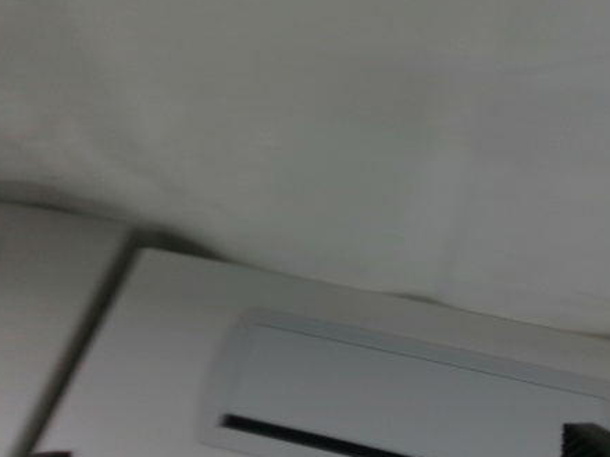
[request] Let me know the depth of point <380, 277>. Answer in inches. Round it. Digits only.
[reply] 22
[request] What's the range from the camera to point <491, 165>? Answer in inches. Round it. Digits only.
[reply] 15
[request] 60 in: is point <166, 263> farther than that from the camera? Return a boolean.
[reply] False
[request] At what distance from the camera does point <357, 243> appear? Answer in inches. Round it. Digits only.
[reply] 20
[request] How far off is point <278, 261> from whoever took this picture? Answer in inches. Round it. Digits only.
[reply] 23
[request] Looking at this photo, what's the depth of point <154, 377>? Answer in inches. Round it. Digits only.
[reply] 22
